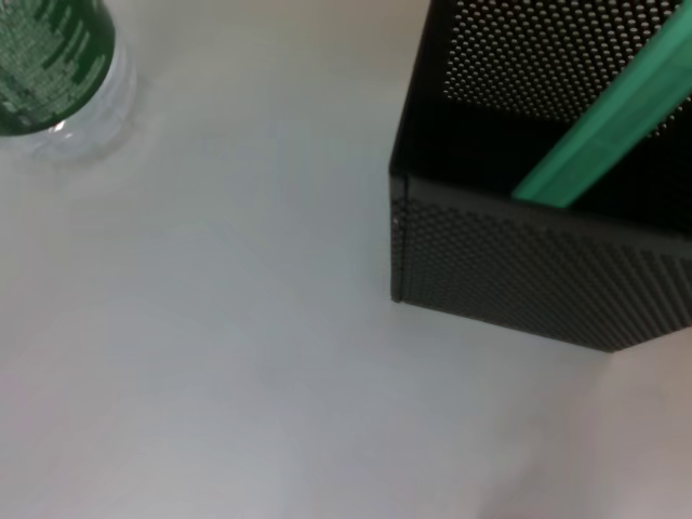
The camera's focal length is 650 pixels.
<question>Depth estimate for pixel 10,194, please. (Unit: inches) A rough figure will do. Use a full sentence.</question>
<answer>The camera sees pixel 10,194 at a depth of 9 inches.</answer>
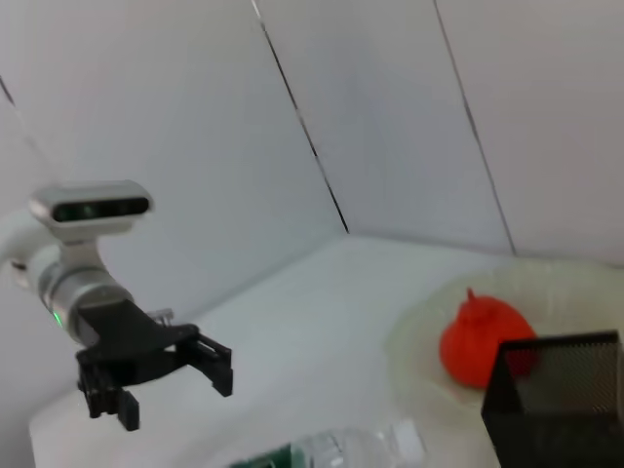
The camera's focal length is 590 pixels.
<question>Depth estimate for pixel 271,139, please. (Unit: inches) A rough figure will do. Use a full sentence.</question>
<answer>The camera sees pixel 271,139 at a depth of 40 inches.</answer>
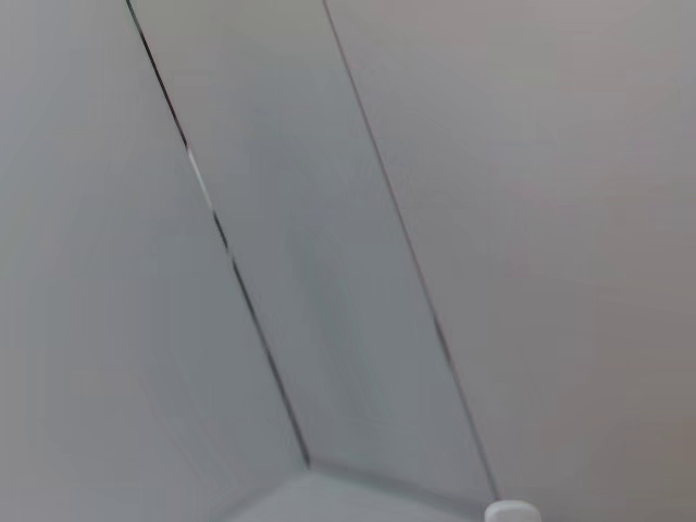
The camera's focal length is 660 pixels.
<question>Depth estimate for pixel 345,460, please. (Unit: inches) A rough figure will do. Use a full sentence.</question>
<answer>The camera sees pixel 345,460 at a depth of 36 inches.</answer>
